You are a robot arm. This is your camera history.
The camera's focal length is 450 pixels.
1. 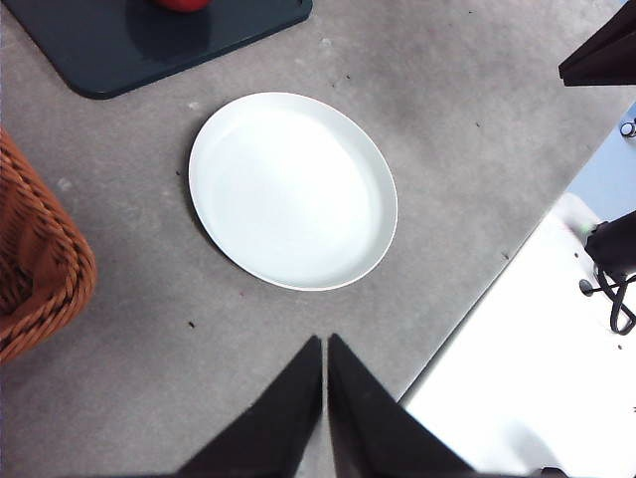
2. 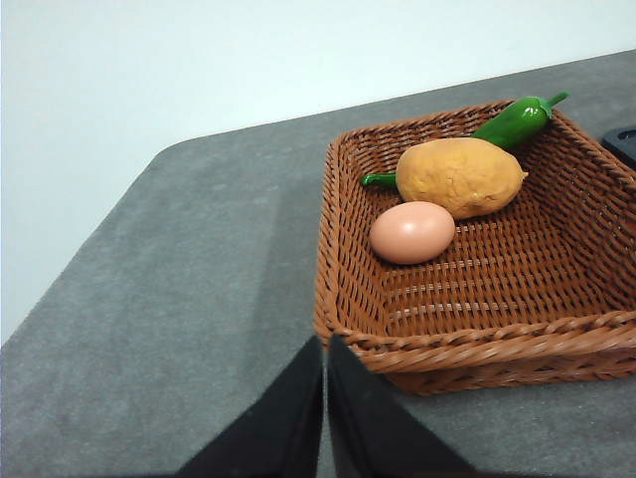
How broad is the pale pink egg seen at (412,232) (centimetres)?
A gripper closing on the pale pink egg seen at (412,232) needs an opening of about 4.2 cm.

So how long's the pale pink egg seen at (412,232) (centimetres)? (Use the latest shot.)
Tip to tip, the pale pink egg seen at (412,232) measures about 6.0 cm.

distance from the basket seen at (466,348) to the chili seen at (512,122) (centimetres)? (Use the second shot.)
The 3D distance between the basket seen at (466,348) and the chili seen at (512,122) comes to 24.5 cm.

